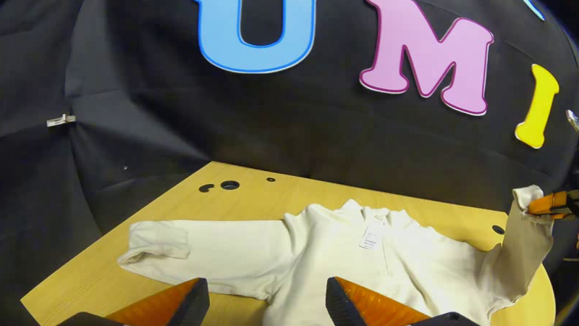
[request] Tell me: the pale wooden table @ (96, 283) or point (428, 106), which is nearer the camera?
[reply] the pale wooden table @ (96, 283)
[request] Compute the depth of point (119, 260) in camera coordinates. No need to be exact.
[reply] ~29 centimeters
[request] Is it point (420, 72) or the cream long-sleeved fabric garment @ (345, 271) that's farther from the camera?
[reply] point (420, 72)
